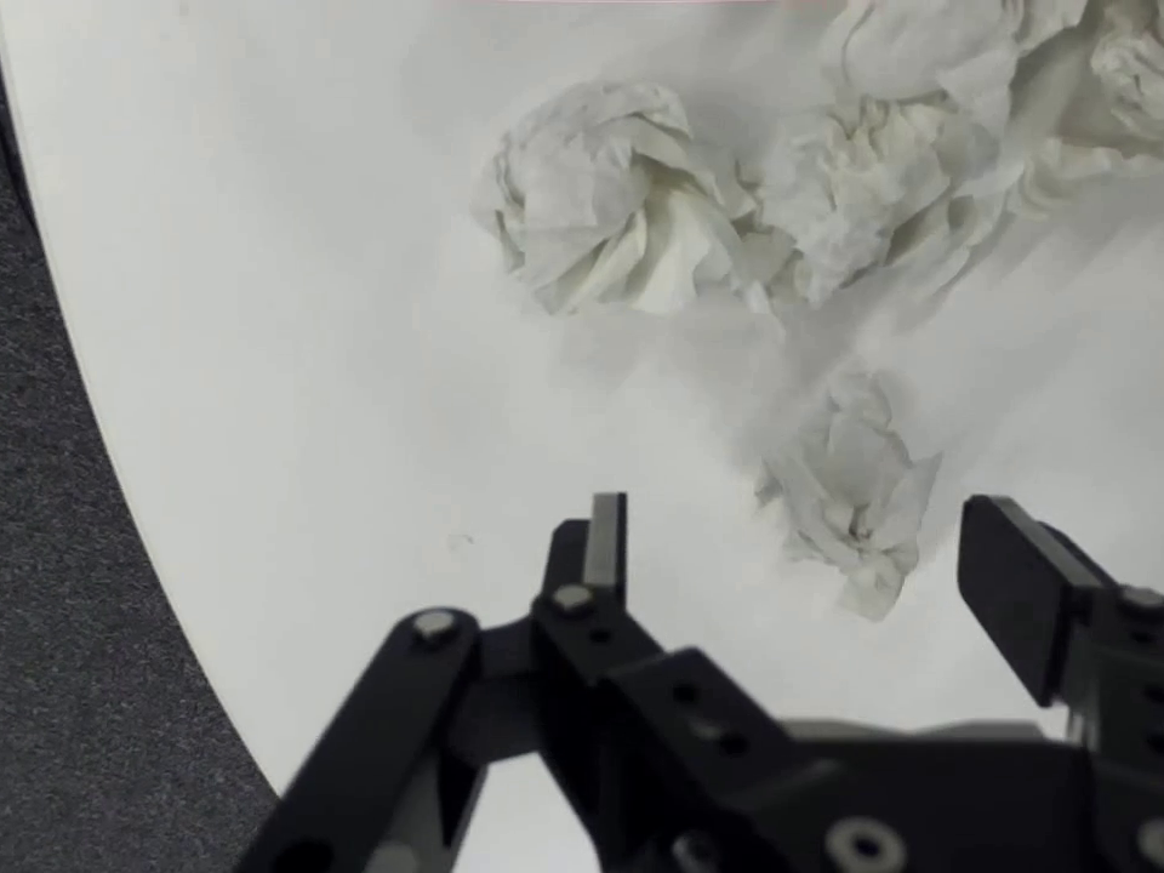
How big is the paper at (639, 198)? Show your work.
True span ≈ 5.5 cm
Edges: (475, 198), (749, 198)
Apparent span = 749 - 475 = 274 px
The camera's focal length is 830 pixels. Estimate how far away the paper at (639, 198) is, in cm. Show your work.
Depth = focal length * true span / apparent span = 830 * 5.5 / 274 = 16.7 cm
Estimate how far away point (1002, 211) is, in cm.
19.3
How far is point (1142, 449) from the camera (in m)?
0.23
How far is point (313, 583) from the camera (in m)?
0.23
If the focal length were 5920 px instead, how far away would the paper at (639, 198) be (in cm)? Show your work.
Depth = focal length * true span / apparent span = 5920 * 5.5 / 274 = 118.8 cm
